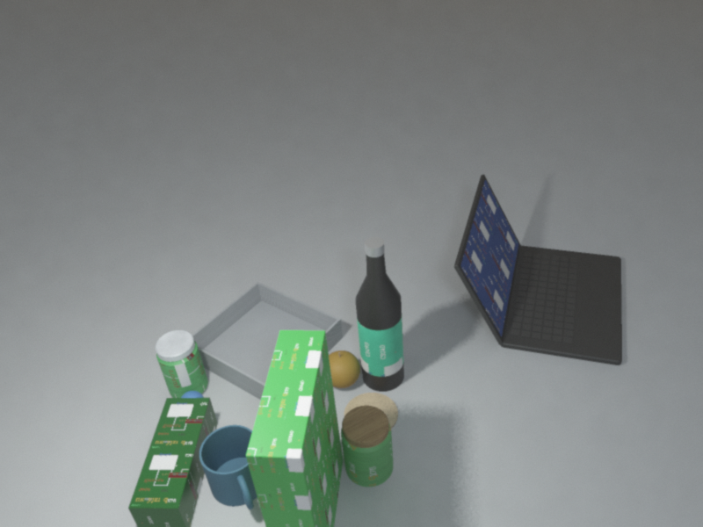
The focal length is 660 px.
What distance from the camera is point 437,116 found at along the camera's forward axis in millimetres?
2025

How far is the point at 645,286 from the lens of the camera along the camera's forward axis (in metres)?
1.346

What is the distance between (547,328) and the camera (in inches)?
49.39

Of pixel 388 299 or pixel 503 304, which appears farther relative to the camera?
pixel 503 304

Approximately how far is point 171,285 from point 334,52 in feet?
4.567

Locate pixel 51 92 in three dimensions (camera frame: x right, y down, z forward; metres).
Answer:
(-1.091, -0.621, 2.414)

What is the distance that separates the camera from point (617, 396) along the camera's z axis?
3.715ft

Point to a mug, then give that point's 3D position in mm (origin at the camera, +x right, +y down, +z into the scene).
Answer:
(227, 458), at (-202, 318, 1079)

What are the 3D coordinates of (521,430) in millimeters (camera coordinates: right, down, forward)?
(280, 275, 1092)

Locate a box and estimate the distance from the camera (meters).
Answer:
(297,436), 0.760 meters

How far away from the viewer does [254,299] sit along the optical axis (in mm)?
1376

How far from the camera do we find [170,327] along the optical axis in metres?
1.358

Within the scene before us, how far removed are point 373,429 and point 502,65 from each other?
1.688 m

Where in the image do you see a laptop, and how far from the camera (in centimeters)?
[539, 289], 134.4 centimeters

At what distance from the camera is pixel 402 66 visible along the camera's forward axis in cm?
235.9

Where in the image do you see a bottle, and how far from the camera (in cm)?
[380,323], 107.9 cm

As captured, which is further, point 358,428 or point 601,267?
point 601,267

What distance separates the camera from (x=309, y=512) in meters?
0.803

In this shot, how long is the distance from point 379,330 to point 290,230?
1.901 ft

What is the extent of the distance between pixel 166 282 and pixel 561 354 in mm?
846

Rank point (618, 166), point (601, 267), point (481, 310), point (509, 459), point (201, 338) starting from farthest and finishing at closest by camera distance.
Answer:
point (618, 166), point (601, 267), point (201, 338), point (481, 310), point (509, 459)
